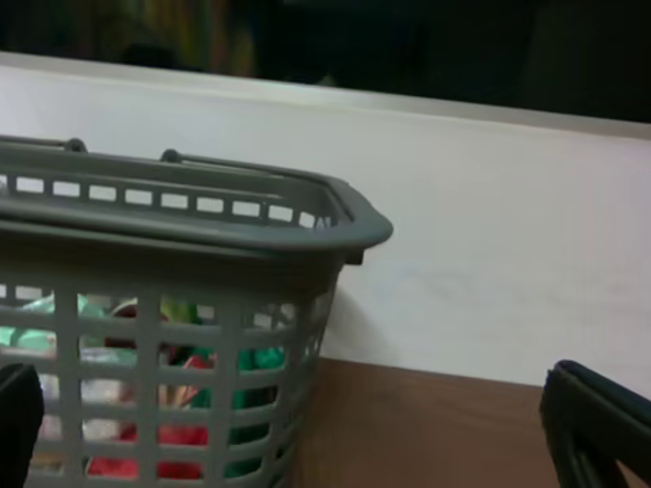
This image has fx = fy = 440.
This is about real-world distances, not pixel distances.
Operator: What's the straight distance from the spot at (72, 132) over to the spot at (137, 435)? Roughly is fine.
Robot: 0.52 metres or so.
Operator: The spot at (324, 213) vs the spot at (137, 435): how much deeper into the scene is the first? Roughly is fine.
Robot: 0.17 metres, approximately.
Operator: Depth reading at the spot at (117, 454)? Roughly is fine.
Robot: About 0.21 metres from the camera.
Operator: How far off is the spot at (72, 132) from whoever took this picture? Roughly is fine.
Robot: The spot at (72, 132) sits about 0.59 metres away.
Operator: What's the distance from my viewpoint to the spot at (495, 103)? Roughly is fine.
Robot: Maybe 0.61 metres.
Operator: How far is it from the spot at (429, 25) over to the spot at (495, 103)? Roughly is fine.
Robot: Approximately 0.14 metres.
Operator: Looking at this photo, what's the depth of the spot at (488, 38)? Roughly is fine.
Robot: The depth is 0.59 metres.
